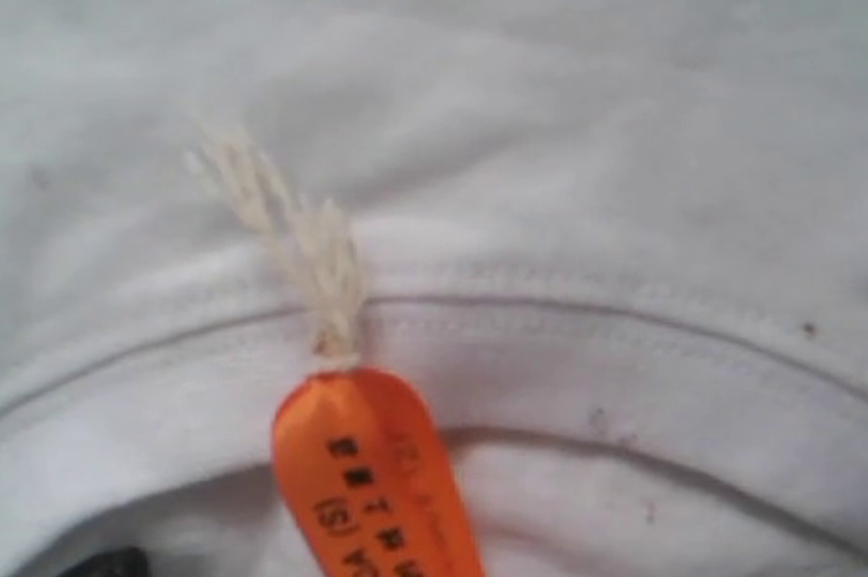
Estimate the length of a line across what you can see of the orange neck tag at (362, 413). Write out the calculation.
Real size ~ 1.7 cm
Opposite edges: (274, 452), (414, 391)
Apparent size = sqrt((414 - 274)**2 + (452 - 391)**2) = 153 px
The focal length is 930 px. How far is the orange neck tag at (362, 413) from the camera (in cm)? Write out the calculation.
Depth = focal length * real size / apparent size = 930 * 1.7 / 153 = 10.3 cm
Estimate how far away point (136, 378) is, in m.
0.118
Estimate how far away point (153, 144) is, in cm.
11.0
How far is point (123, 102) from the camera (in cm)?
10.8
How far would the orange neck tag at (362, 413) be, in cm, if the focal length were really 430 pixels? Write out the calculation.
Depth = focal length * real size / apparent size = 430 * 1.7 / 153 = 4.8 cm
